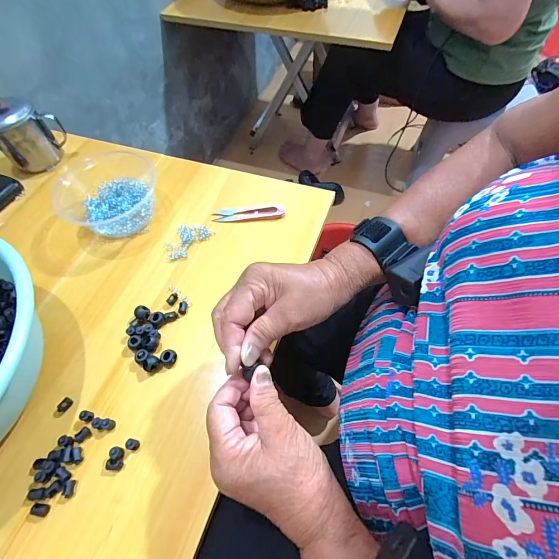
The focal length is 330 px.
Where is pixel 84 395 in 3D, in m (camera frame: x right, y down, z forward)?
(-0.210, 0.124, 0.356)

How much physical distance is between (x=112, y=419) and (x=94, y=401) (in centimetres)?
3.0

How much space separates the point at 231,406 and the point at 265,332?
6.5cm

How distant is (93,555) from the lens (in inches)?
11.32

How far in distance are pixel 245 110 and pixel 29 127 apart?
1.009 m

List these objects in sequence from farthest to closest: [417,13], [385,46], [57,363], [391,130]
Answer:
[391,130]
[417,13]
[385,46]
[57,363]

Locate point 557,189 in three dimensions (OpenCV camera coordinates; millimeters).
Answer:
(148, -48, 176)

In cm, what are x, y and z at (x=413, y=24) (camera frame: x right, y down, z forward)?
(33.9, -64.6, 84.0)

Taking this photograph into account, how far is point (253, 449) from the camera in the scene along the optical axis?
239mm

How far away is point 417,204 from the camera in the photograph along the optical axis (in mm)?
299

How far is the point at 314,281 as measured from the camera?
0.907ft

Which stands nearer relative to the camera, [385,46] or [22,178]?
[22,178]

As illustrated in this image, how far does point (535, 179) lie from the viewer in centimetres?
19.7

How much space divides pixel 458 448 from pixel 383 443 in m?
0.085

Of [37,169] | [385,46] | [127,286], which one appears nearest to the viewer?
[127,286]

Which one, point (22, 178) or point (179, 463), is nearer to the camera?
point (179, 463)

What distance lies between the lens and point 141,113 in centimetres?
86.4

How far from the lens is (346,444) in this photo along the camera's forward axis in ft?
0.970

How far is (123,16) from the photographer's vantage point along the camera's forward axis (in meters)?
0.741

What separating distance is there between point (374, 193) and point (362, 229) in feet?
3.085

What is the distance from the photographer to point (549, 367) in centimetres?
14.9

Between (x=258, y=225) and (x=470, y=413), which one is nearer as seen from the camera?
(x=470, y=413)

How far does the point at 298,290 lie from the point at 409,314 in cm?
9.3
